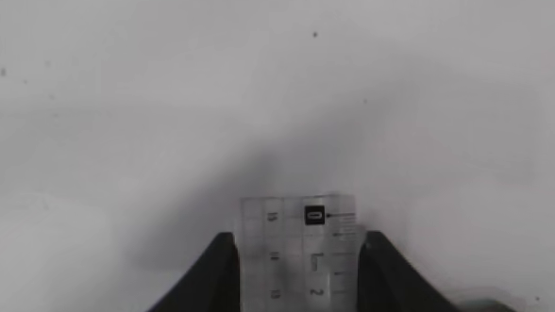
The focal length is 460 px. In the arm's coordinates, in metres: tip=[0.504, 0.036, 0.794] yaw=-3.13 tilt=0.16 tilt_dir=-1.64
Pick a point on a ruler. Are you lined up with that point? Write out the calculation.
Ruler: pixel (300, 289)
Spot straight below the gripper: (296, 243)
Gap right in the image ≈ 0.001 m
Gap up in the image ≈ -0.012 m
Image right, in the arm's axes = (cos(yaw), sin(yaw)) = (cos(-3.13), sin(-3.13)) = (-1.000, -0.012)
Image up, in the arm's axes = (-sin(yaw), cos(yaw)) = (0.012, -1.000)
Move = gap right * image right + gap up * image up = 0.001 * (-1.000, -0.012) + (-0.012) * (0.012, -1.000) = (-0.001, 0.012) m
Target = tip + move = (0.504, 0.036) + (-0.001, 0.012) = (0.503, 0.048) m
Length of the move = sqrt((-0.001)^2 + 0.012^2) = 0.012 m
Lined up (within 0.02 m)? 0.012 < 0.02, so yes
